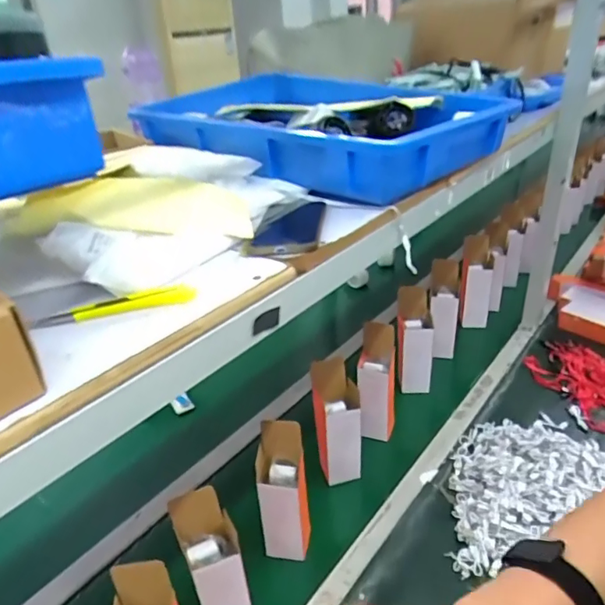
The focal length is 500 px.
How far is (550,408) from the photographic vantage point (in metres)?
1.030

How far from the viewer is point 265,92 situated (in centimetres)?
117.5

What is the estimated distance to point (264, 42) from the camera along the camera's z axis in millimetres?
1191

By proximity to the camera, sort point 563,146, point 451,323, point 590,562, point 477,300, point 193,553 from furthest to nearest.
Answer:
point 477,300, point 451,323, point 563,146, point 193,553, point 590,562

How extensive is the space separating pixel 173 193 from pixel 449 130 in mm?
342

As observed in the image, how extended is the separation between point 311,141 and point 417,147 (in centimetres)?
13.2

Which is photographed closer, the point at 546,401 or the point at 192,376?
the point at 192,376

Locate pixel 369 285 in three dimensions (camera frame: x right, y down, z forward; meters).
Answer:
(0.222, -0.056, 1.652)

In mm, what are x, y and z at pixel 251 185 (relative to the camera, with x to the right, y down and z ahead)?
(-71, -163, 690)

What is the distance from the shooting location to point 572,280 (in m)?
1.300

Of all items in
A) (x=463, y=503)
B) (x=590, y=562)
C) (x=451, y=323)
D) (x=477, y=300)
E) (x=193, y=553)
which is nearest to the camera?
(x=590, y=562)

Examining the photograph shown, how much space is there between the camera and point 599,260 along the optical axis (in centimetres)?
123.9

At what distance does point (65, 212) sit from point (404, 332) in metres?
0.738

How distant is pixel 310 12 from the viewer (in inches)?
72.31

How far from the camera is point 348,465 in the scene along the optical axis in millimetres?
892

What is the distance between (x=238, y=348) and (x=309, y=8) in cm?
181.0

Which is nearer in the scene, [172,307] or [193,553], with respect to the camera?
[172,307]

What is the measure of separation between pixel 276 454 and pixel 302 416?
0.385 m

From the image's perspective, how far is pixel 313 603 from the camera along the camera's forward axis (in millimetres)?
736

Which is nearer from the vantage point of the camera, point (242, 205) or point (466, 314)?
point (242, 205)

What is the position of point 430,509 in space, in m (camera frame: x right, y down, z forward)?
(0.221, 0.357, 0.858)

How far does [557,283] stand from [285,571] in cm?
97.5

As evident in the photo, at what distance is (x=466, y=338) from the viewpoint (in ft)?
4.362
